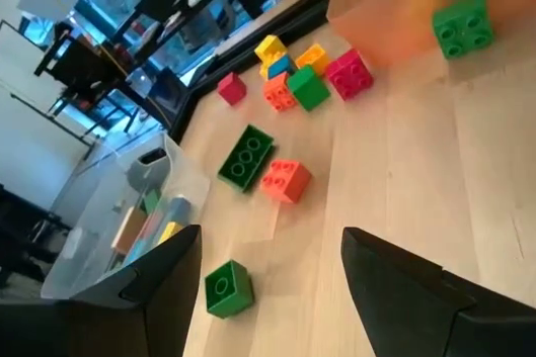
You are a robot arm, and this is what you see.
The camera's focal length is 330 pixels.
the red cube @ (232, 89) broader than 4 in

no

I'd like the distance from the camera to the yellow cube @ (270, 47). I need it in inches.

17.4 in

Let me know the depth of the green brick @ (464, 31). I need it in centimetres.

23.3 cm

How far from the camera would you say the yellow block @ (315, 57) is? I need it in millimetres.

353 mm

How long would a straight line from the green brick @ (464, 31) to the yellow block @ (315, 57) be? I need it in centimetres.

14.5 cm

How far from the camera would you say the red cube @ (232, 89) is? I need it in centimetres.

46.9 cm

